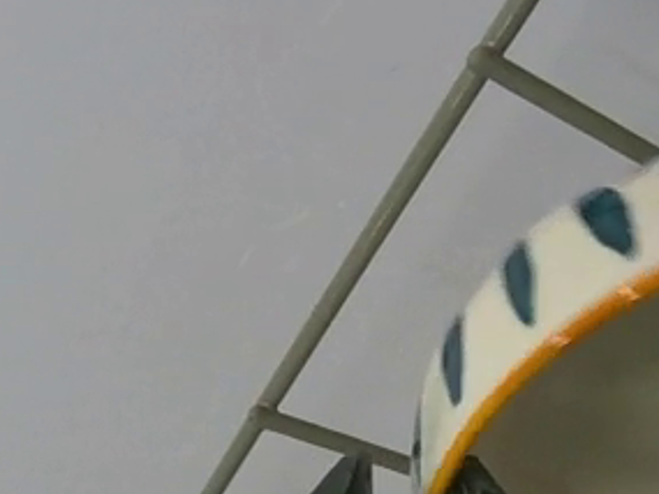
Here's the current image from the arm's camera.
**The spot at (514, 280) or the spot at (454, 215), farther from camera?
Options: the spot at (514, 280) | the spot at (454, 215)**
the spot at (454, 215)

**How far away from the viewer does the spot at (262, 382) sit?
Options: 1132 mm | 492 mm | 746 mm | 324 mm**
324 mm

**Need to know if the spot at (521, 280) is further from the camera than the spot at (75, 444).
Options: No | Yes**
No

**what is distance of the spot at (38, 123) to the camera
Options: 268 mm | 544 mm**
268 mm

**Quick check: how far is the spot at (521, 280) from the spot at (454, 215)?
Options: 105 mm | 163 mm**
163 mm

